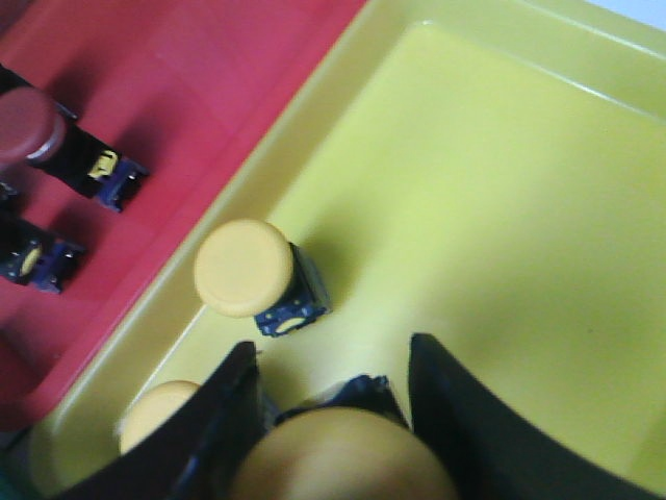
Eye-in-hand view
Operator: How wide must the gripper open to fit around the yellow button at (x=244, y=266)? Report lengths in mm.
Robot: About 37 mm, judging by the image.
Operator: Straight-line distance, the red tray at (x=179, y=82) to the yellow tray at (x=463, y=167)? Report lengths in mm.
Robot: Around 181 mm, point to point.
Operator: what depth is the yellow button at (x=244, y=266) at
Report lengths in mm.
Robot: 193 mm, roughly.
